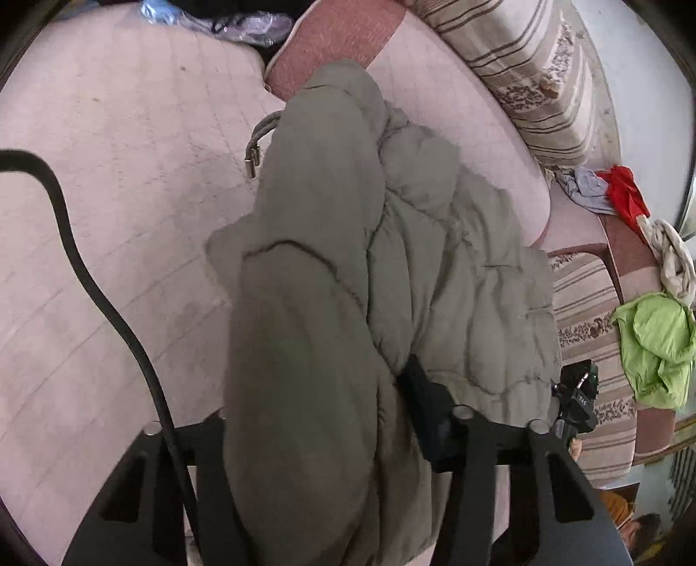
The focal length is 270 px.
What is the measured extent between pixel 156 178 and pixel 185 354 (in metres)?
0.131

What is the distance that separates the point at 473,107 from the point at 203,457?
49.5 cm

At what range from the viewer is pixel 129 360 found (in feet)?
0.377

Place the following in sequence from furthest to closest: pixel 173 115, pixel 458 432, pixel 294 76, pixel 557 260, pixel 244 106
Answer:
1. pixel 557 260
2. pixel 294 76
3. pixel 244 106
4. pixel 173 115
5. pixel 458 432

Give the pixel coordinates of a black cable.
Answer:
(95, 287)

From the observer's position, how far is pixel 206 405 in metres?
0.139

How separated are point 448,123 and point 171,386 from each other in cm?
45.3

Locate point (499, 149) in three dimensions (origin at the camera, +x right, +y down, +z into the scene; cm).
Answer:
(28.1, -26.0, 38.2)

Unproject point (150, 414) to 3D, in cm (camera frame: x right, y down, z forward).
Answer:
(-11.6, 7.2, 11.4)

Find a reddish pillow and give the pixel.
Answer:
[330,47]

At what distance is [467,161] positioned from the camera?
0.382 metres

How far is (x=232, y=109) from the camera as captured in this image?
0.705 feet

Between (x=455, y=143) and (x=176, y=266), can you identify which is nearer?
(x=176, y=266)

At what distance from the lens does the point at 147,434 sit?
0.196ft

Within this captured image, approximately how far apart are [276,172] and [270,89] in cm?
29.8

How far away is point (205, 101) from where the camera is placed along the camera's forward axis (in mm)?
189

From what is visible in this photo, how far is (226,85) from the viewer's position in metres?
0.210

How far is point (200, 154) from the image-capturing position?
0.180 m

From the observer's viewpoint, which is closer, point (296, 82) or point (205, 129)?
point (205, 129)

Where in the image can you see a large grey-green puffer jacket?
(391, 243)

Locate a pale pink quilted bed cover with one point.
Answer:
[108, 173]
